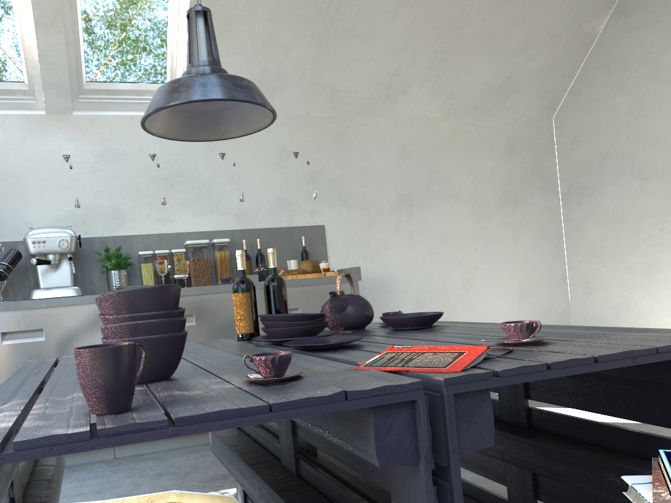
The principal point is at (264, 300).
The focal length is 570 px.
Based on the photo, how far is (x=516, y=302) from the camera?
5.17 m

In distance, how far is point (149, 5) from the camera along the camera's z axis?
3.86m

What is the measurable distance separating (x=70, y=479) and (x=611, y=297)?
4543 mm

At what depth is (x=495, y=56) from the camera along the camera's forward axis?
4677 mm

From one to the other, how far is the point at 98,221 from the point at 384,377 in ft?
11.3

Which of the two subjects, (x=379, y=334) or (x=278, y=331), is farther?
(x=379, y=334)

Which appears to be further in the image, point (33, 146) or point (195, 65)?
point (33, 146)

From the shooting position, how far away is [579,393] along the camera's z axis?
1670 mm

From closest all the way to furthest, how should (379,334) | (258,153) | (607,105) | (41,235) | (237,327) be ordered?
1. (379,334)
2. (237,327)
3. (41,235)
4. (258,153)
5. (607,105)

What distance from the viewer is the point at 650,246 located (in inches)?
179

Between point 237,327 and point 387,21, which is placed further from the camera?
point 387,21

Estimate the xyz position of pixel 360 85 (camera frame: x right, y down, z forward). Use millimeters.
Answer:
(779, -1703, 4539)

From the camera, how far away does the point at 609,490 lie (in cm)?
149

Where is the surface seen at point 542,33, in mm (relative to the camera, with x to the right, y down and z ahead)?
(2276, -2160, 4641)

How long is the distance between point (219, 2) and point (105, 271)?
6.54 feet

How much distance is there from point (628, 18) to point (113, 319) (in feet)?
16.9

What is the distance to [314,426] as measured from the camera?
48.3 inches

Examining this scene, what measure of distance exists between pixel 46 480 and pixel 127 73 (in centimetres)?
326

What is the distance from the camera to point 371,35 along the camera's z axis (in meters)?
4.25

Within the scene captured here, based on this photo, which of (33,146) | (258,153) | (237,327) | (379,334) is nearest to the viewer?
(379,334)

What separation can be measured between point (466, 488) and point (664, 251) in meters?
3.38

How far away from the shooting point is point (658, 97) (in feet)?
14.3

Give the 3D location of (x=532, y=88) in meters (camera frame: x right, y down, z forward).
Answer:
(2.36, -1.86, 5.01)
